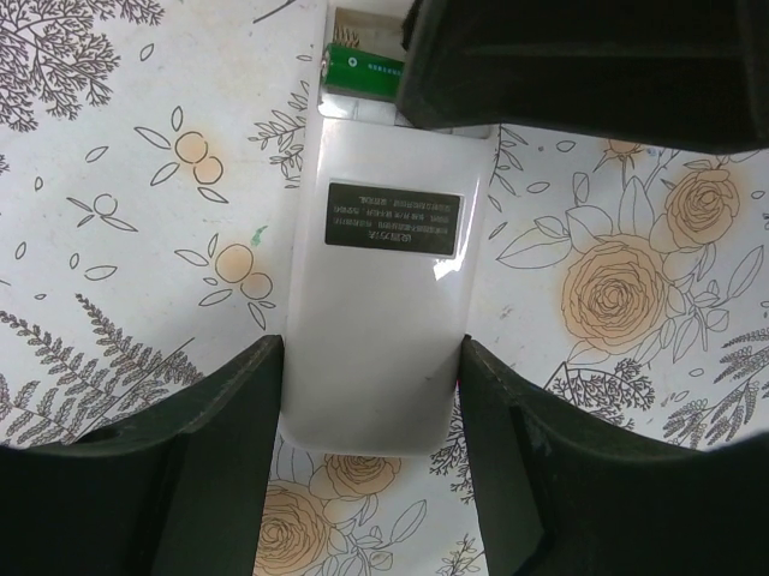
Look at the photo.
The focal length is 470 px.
Q1. Let's figure out how wide the black label at (x=367, y=216) is. Use inches.
A1. Roughly 0.6 inches

Q2. From this vantage point, how far off is the black label at (x=367, y=216)? Use inches.
A2. Roughly 5.1 inches

Q3. Length of the black label at (x=367, y=216)? Use inches.
A3. Roughly 1.4 inches

Q4. What's the range from the camera to the green battery at (x=351, y=72)? Use inches.
A4. Roughly 4.7 inches

Q5. How far is the green battery at (x=351, y=72) located from the black label at (x=367, y=216)? Use inches.
A5. Roughly 1.5 inches

